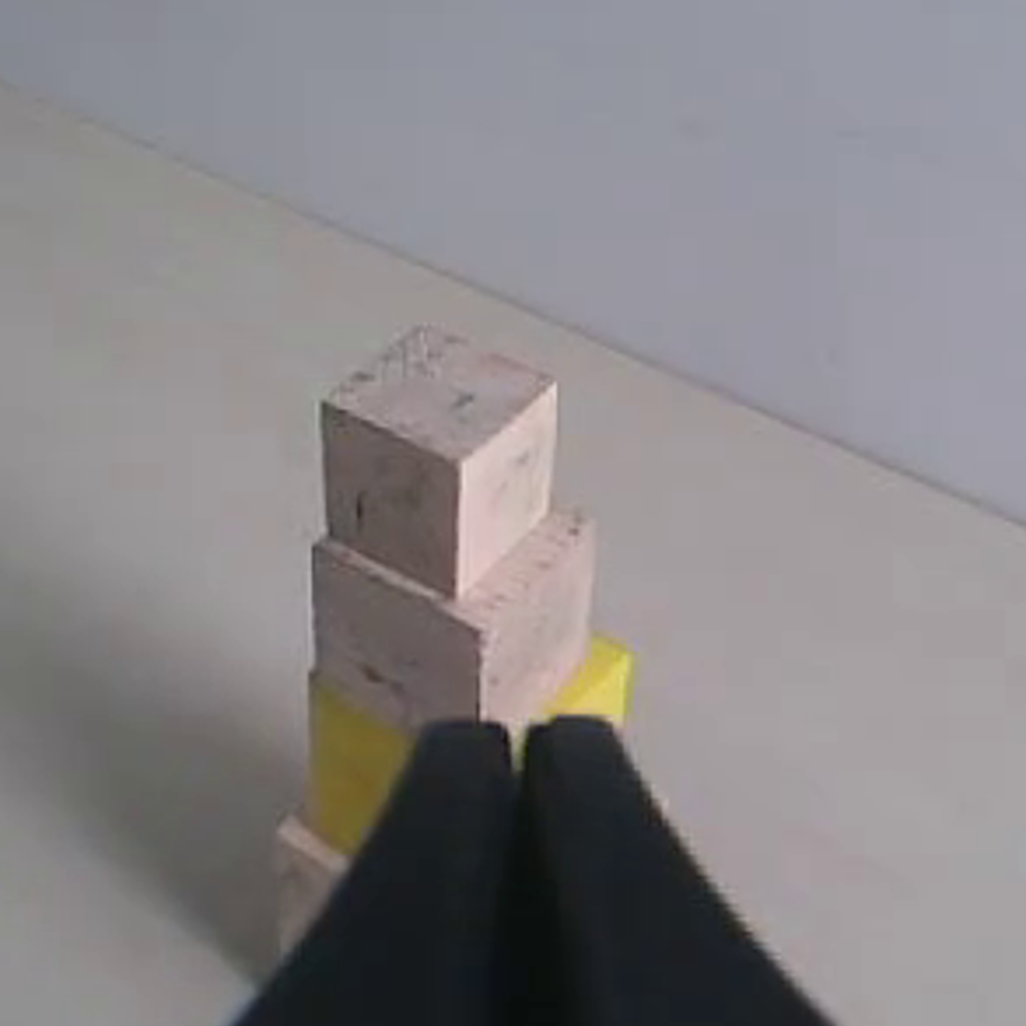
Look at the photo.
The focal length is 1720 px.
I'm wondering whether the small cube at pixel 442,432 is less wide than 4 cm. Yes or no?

No

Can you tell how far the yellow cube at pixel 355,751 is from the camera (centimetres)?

44.4 cm

